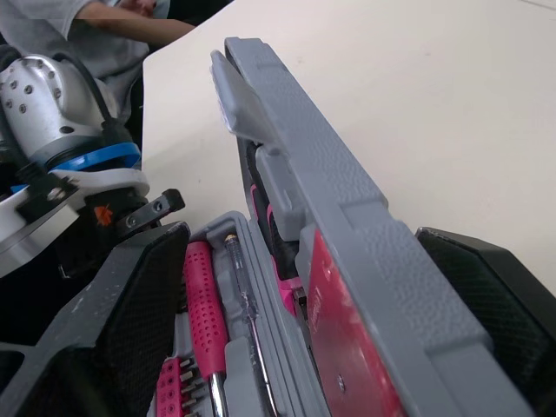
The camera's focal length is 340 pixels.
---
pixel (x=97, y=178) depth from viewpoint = 181 millimetres
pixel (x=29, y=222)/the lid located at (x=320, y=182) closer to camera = the lid located at (x=320, y=182)
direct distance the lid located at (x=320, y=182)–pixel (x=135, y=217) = 145 millimetres
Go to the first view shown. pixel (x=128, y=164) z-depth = 227 millimetres
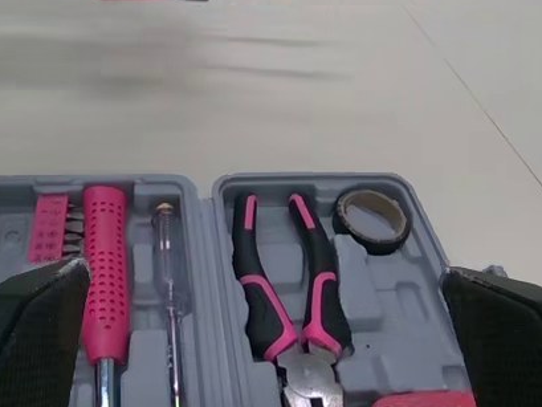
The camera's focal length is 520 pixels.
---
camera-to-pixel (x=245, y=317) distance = 235 millimetres
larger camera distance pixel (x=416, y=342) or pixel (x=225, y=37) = pixel (x=225, y=37)
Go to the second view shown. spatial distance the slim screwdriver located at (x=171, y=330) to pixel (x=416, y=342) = 115 millimetres
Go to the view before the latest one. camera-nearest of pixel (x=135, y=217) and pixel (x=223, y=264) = pixel (x=135, y=217)
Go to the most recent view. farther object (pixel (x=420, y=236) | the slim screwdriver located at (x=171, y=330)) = pixel (x=420, y=236)
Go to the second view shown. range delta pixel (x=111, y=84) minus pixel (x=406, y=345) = 119 millimetres
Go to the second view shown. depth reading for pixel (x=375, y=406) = 214 millimetres
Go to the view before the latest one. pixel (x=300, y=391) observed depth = 173 millimetres
